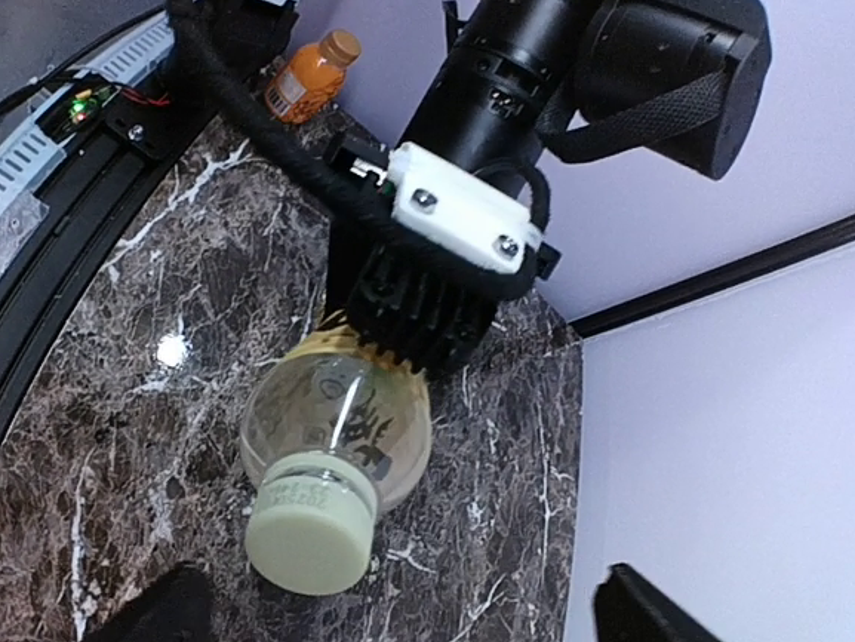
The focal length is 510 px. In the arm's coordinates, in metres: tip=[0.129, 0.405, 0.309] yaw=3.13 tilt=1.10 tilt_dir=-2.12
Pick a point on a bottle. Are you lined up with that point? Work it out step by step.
Bottle: pixel (337, 423)
Spot straight below the gripper: (336, 591)
Error right in the image ≈ 0.002 m
Error up in the image ≈ 0.042 m
Image right, in the arm's axes = (cos(yaw), sin(yaw)) = (cos(3.13), sin(3.13)) = (-1.000, 0.012)
Image up, in the arm's axes = (-sin(yaw), cos(yaw)) = (-0.012, -1.000)
Move = error right × image right + error up × image up = 0.002 × (-1.000, 0.012) + 0.042 × (-0.012, -1.000) = (-0.003, -0.042) m
Target = tip + move = (0.129, 0.405) + (-0.003, -0.042) = (0.126, 0.363) m
Length of the move = √((-0.003)² + (-0.042)²) = 0.042 m
Lined up (within 0.02 m)? 0.042 ≥ 0.02, so no
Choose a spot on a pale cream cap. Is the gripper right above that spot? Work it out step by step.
Pale cream cap: pixel (310, 530)
Spot straight below the gripper: (336, 591)
Error right in the image ≈ -0.012 m
Error up in the image ≈ 0.014 m
Image right, in the arm's axes = (cos(yaw), sin(yaw)) = (cos(3.13), sin(3.13)) = (-1.000, 0.012)
Image up, in the arm's axes = (-sin(yaw), cos(yaw)) = (-0.012, -1.000)
Move = error right × image right + error up × image up = -0.012 × (-1.000, 0.012) + 0.014 × (-0.012, -1.000) = (0.012, -0.014) m
Target = tip + move = (0.129, 0.405) + (0.012, -0.014) = (0.141, 0.391) m
Length of the move = √(0.012² + (-0.014)²) = 0.018 m
Lined up (within 0.02 m)? 0.018 < 0.02, so yes
